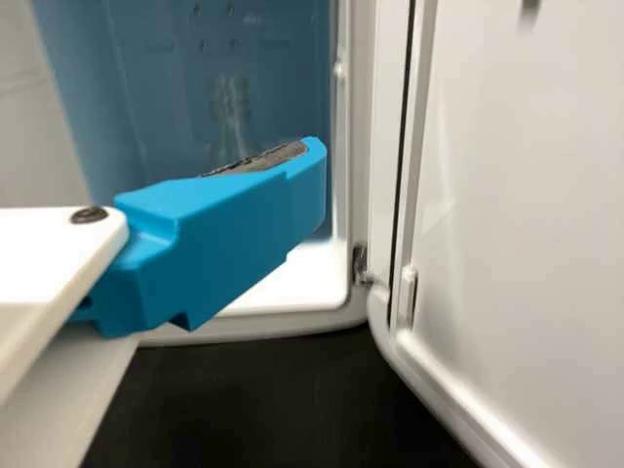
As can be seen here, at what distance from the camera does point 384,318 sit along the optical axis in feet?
0.93

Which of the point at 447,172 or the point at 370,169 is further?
the point at 370,169

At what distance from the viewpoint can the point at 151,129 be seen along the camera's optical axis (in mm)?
452

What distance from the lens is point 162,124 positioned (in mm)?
450

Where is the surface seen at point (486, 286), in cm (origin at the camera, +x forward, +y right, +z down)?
(20.3, 8.5, 2.4)

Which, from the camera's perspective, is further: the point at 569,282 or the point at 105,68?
the point at 105,68

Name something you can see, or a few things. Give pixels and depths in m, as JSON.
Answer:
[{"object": "door", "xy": [526, 195], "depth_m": 0.170}]

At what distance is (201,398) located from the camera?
28.7 cm

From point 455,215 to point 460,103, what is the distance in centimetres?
5.3

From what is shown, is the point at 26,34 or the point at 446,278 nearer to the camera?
the point at 446,278

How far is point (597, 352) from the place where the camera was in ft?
0.52

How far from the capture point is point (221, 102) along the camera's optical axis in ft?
1.45

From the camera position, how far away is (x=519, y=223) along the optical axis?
0.582ft

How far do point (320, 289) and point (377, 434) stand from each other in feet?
0.37

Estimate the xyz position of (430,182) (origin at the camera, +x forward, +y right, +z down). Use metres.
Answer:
(0.219, 0.063, -0.027)

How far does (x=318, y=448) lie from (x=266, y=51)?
0.36m

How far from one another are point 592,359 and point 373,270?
0.14 meters

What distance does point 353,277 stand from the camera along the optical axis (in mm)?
306
